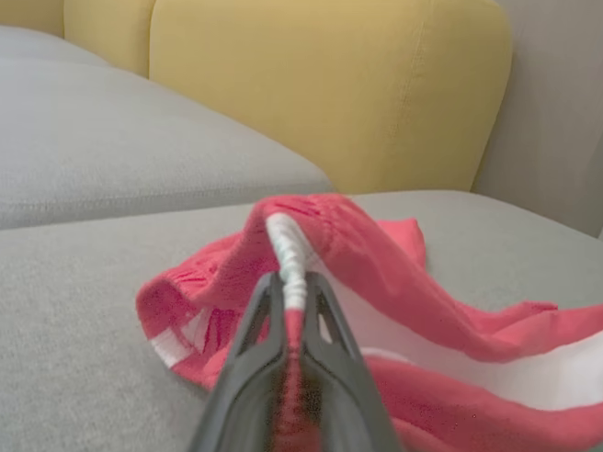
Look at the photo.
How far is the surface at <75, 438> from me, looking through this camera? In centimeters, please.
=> I'd say 18.3 centimeters.
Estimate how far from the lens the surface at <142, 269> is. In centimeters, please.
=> Close to 31.2 centimeters.
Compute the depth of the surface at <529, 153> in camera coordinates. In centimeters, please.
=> It's about 88.2 centimeters away.
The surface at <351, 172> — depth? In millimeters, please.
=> Looks like 832 millimeters.
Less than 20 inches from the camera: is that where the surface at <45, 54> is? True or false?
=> False.
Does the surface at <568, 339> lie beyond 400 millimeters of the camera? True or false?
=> False.
